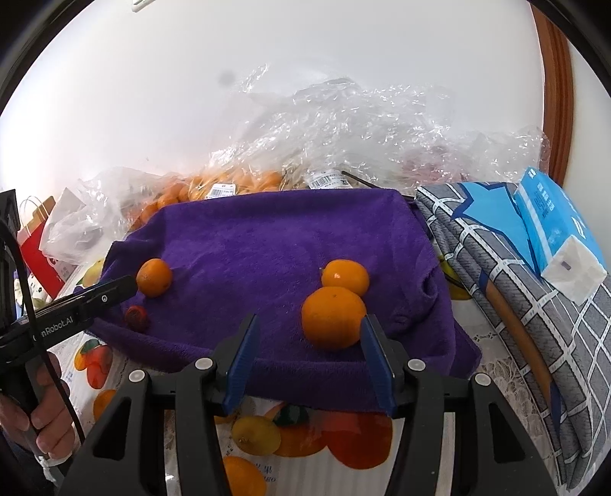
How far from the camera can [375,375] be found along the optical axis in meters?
0.082

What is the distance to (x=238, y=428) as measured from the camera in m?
0.101

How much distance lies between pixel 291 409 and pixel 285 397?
1.4cm

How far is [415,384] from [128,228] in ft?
1.312

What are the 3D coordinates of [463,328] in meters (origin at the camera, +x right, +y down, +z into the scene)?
(0.120, 0.054, 0.151)

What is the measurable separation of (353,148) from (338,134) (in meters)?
0.031

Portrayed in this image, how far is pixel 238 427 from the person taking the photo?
10.1 cm

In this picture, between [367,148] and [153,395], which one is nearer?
[153,395]

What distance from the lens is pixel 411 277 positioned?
0.533ft

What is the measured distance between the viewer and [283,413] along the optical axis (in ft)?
0.413

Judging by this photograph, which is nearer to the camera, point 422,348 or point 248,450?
point 248,450

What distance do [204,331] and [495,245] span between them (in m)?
0.248

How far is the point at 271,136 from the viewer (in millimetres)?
337

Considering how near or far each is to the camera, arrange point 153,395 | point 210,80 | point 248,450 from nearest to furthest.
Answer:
1. point 153,395
2. point 248,450
3. point 210,80

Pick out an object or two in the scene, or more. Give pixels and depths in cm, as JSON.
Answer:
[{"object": "towel", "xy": [274, 243], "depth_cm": 24.9}, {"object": "orange", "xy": [333, 317], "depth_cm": 13.5}]

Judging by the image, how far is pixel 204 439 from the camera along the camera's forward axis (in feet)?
0.137

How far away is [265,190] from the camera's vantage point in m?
0.304

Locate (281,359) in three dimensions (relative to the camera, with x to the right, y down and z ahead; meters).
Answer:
(-0.020, 0.069, 0.152)
